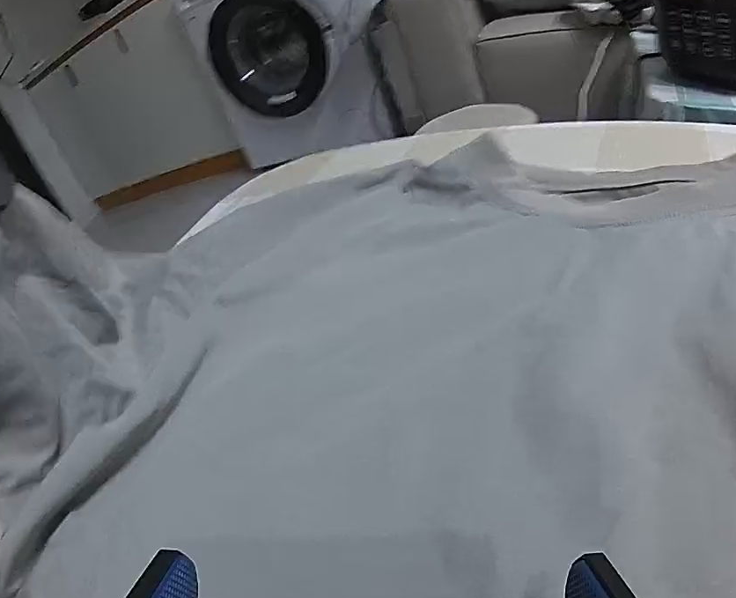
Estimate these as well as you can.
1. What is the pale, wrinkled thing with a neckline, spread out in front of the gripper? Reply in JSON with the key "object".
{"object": "shirt"}
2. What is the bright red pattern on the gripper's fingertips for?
The fingertips are blue and black, not red.
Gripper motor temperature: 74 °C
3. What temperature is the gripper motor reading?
74 °C
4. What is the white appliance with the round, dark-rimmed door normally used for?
Washing clothes
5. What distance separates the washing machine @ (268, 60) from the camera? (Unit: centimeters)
184.4 cm from the camera.
